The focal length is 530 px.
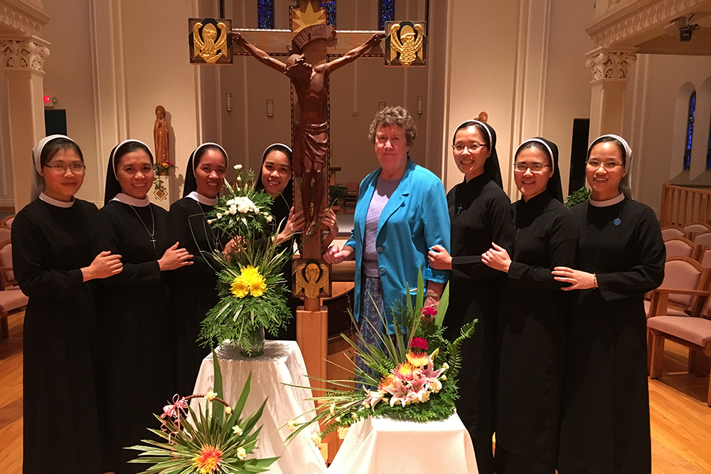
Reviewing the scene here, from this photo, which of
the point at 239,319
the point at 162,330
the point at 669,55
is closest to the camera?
the point at 239,319

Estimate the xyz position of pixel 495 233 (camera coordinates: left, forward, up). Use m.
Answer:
(-0.70, 2.67, 0.02)

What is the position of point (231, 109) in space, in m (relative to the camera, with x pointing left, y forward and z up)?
(3.50, 15.08, 3.60)

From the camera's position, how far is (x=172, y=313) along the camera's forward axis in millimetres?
2975

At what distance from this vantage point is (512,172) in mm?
10883

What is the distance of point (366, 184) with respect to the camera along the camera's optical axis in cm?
285

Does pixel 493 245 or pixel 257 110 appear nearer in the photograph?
pixel 493 245

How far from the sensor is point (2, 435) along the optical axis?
141 inches

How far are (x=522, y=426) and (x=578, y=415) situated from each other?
277 millimetres

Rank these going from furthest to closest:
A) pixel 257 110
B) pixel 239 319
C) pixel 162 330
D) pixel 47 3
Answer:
pixel 257 110, pixel 47 3, pixel 162 330, pixel 239 319

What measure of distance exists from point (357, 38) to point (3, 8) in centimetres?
599

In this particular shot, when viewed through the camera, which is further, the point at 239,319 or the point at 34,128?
the point at 34,128

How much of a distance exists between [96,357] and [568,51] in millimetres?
10414

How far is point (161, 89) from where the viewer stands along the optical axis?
10.4 metres

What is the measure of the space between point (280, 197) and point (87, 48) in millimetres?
9094

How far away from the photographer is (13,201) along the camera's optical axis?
44.9 ft

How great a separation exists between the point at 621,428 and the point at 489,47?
946 cm

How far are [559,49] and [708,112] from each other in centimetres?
403

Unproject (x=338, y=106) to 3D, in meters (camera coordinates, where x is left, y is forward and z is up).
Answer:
(0.51, 15.67, 3.82)

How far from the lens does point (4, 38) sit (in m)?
7.29

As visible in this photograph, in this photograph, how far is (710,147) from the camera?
1191 centimetres

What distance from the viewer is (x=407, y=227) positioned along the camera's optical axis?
2.63m

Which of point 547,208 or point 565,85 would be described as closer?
point 547,208
